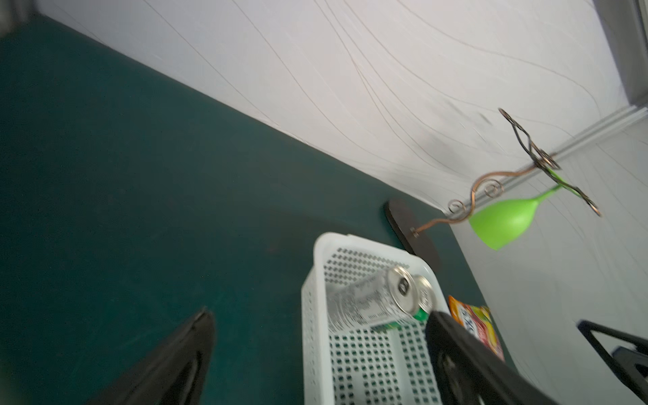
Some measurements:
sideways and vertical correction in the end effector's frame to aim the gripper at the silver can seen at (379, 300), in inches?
The gripper should go 2.7 in to the right and 5.3 in down.
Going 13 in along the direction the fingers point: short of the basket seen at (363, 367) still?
no
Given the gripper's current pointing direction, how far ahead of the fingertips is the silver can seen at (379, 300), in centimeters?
Looks like 12.6 cm.
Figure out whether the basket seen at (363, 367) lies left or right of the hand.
right
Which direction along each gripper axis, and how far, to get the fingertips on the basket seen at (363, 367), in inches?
The fingertips will meet the basket seen at (363, 367) after a gripper-frame move of 2.6 in to the right, 11.4 in down and 5.4 in forward.
